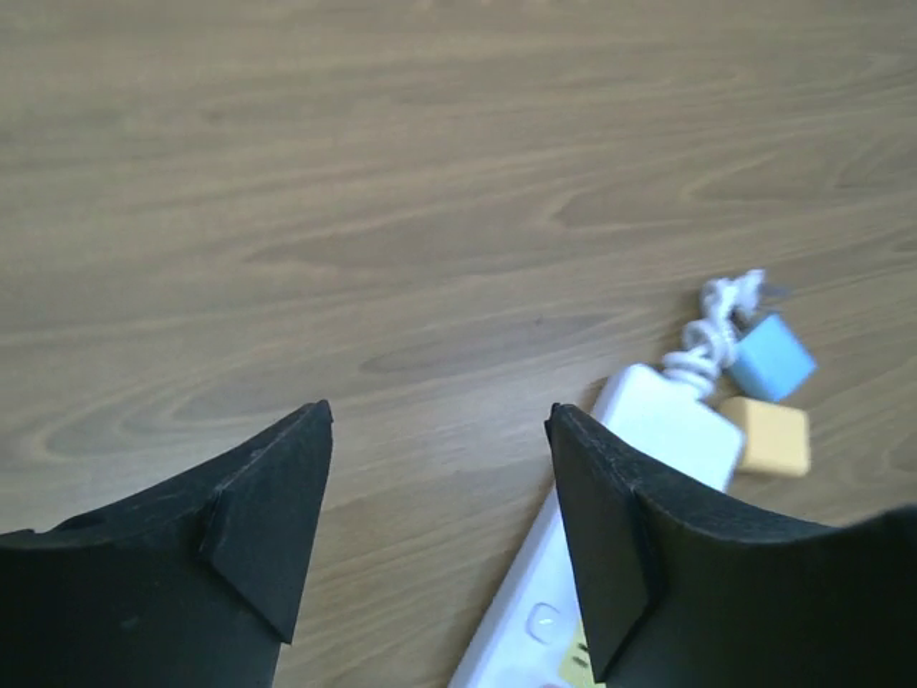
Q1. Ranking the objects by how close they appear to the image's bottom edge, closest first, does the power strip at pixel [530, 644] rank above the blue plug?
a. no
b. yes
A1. b. yes

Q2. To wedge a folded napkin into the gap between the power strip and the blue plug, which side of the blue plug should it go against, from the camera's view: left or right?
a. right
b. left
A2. b. left

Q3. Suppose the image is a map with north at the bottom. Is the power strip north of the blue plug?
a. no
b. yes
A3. b. yes

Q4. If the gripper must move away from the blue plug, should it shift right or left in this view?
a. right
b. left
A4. b. left

